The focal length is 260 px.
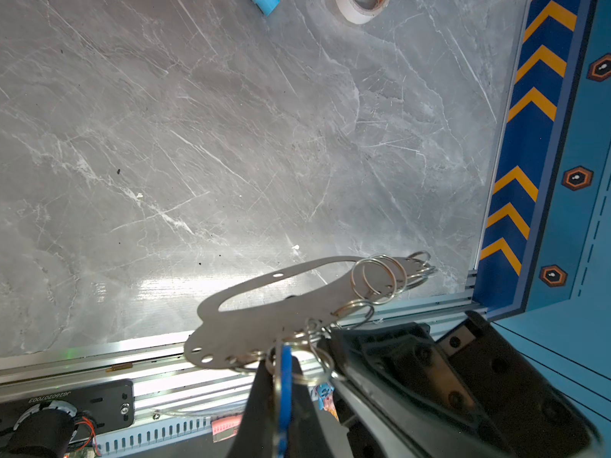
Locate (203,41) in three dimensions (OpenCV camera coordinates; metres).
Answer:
(-0.135, -0.230, 0.322)

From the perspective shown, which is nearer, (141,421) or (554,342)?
(141,421)

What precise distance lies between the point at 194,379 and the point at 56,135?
37.8cm

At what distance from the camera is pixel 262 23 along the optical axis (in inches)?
13.83

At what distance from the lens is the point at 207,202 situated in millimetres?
363

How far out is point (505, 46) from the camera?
1.895 ft

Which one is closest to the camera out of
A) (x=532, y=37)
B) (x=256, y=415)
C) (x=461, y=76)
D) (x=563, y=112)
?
(x=256, y=415)

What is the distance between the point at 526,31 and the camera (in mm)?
656

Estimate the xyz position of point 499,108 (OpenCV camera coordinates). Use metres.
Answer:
(0.418, -0.246, 0.606)

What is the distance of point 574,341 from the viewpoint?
59.9 centimetres

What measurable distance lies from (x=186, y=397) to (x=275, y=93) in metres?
0.473

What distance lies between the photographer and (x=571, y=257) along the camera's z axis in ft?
1.967

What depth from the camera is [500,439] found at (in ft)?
0.364

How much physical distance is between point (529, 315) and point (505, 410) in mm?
698

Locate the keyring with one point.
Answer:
[258, 317]

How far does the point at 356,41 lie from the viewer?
0.422m

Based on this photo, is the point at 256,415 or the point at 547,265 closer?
the point at 256,415

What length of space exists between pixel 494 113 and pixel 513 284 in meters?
0.382
